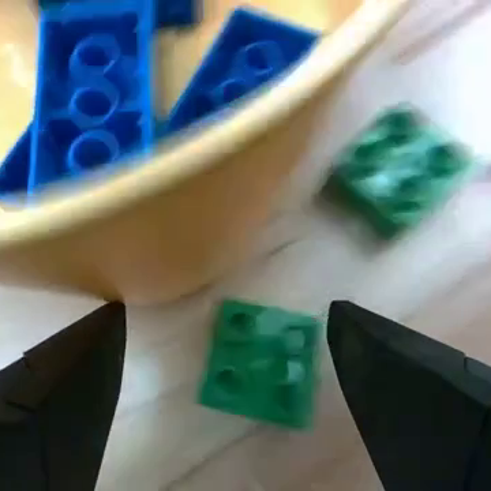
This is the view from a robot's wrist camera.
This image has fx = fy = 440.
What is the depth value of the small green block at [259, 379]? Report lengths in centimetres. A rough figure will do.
12cm.
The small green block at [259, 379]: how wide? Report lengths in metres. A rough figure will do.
0.03m.
